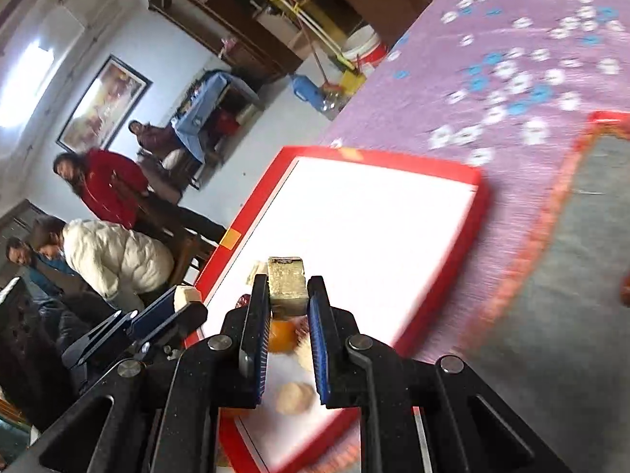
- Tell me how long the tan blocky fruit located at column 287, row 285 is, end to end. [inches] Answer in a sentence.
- Along its longest axis, the tan blocky fruit located at column 287, row 285 measures 1.0 inches.
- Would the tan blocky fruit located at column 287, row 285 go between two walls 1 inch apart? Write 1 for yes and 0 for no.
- 1
